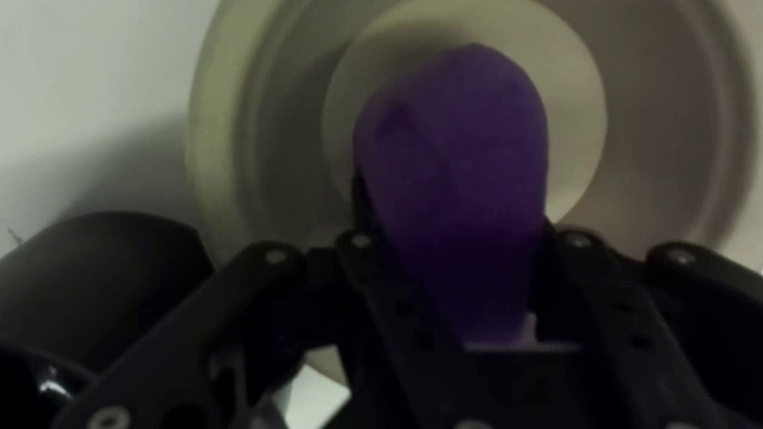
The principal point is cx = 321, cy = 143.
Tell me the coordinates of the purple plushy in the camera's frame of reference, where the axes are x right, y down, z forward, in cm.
(3.3, 0.0, 13.3)

